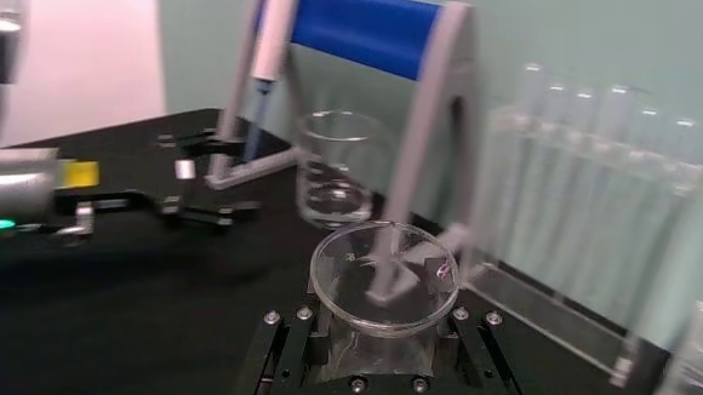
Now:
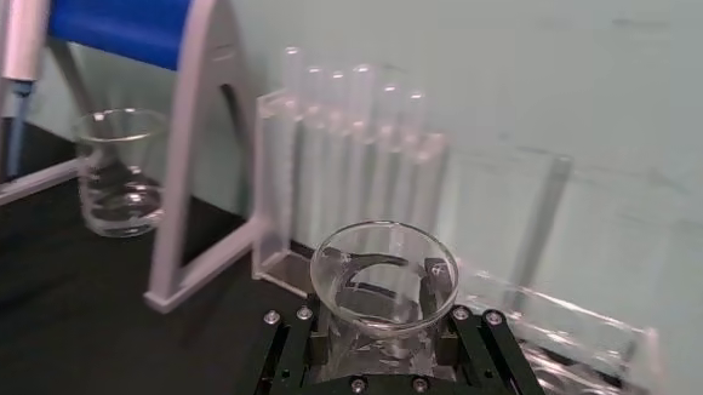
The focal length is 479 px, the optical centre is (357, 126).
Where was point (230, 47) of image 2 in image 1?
[468, 61]
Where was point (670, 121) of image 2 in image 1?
out of view
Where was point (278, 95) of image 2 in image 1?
[509, 110]
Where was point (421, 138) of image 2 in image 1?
[680, 168]
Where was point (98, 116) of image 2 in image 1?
[316, 116]
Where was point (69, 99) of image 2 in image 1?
[278, 98]
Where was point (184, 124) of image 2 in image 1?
[421, 131]
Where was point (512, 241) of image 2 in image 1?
out of view
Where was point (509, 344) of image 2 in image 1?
on the gripper
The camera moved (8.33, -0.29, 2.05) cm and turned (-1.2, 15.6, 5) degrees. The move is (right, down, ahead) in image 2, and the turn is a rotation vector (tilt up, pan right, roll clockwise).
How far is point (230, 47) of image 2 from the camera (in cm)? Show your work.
Same point in image 1: (468, 61)
Lens distortion: small
With the camera's turn undone = (468, 61) rotated by (1.2, -15.6, -5) degrees = (330, 49)
Disparity in x = 330 - 230 = 100 px
Pixels from centre = 330 - 357 = -27 px
Depth = (focal length * move right - pixels from centre * move ahead) / disparity = (479 * 8.33 - (-27) * 2.05) / 100 = (3990.07 - (-55.35)) / 100 = 4045.42 / 100 = 40.5 cm
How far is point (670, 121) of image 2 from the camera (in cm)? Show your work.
Same point in image 1: out of view, so can't triangulate
Depth: about 32.2 cm
